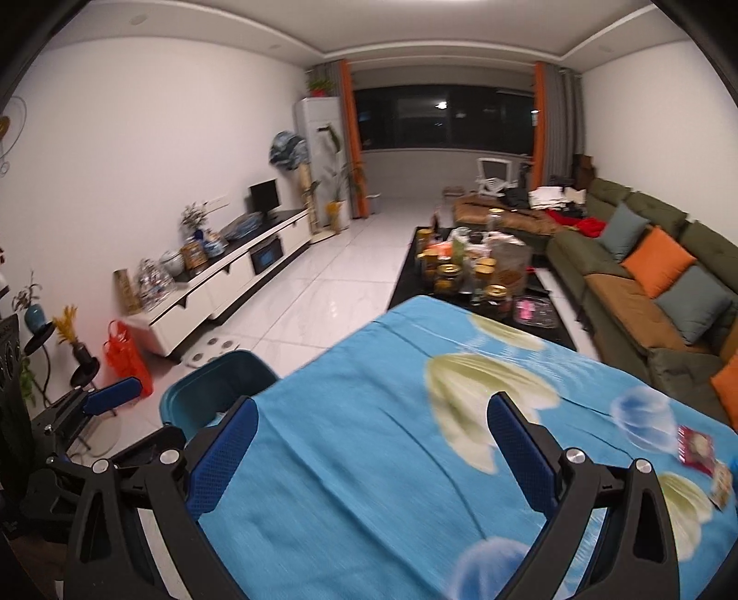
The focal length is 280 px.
I want to know how far the spot at (377,144) is from the camera. Report lengths in m.
~3.84 m

Q: distance between the spot at (408,109) and the spot at (526,114) (m)?
~1.82 m

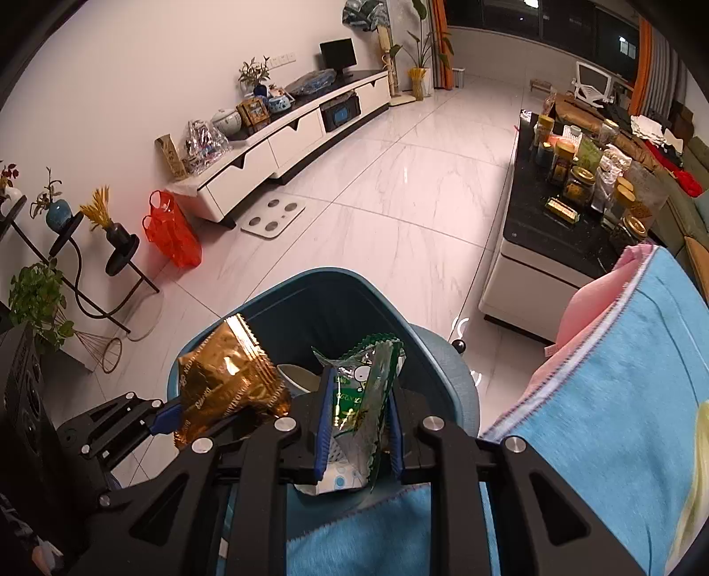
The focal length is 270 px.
I want to know how far the spot at (315,309) is from the camera. Report lengths in m.
~0.25 m

Q: distance between the spot at (478,139) and the spot at (165,447) (m)?
~2.51 m

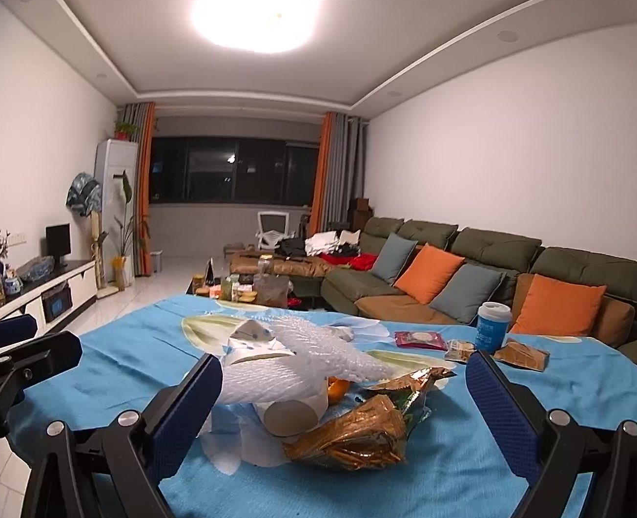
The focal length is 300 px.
I want to know how far the spot at (299,145) is from the camera. Report lengths in m.
~4.67 m

Q: distance between the spot at (163,152) and the spot at (279,134) (m)?
~1.89 m

